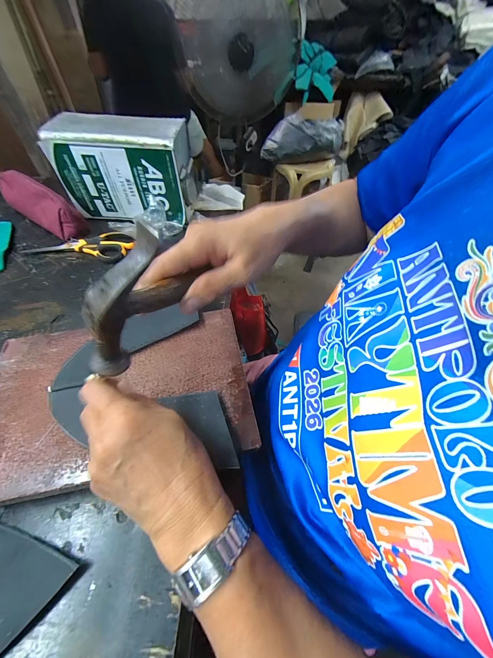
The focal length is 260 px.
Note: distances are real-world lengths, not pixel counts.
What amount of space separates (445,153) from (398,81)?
1.769 m

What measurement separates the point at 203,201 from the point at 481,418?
24.31 inches

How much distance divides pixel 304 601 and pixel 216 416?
143 millimetres

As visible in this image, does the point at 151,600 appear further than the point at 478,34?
No

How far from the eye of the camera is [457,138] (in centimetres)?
17.1

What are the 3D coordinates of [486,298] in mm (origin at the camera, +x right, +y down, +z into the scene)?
(122, -16, 133)

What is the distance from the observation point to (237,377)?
11.46 inches

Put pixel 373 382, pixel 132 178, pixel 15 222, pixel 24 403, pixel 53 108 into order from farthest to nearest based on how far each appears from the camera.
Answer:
pixel 53 108, pixel 15 222, pixel 132 178, pixel 24 403, pixel 373 382

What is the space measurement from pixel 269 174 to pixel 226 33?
75.7cm

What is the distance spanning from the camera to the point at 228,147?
1857 millimetres

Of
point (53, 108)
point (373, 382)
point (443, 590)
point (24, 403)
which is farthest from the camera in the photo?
point (53, 108)

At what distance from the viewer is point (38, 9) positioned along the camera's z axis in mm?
1691

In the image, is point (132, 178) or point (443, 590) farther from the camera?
point (132, 178)

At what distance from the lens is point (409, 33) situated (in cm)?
126.7

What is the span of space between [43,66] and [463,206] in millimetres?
2711

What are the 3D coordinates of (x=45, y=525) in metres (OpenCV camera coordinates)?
(-0.184, 0.179, 0.239)

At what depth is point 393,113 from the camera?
4.495ft

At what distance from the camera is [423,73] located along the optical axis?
1333 millimetres

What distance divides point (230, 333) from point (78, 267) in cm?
32.6

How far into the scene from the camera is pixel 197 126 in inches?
57.70

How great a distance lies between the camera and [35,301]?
41.0 cm

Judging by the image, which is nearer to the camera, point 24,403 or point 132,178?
point 24,403

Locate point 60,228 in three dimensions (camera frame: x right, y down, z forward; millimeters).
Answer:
(-355, -190, 497)
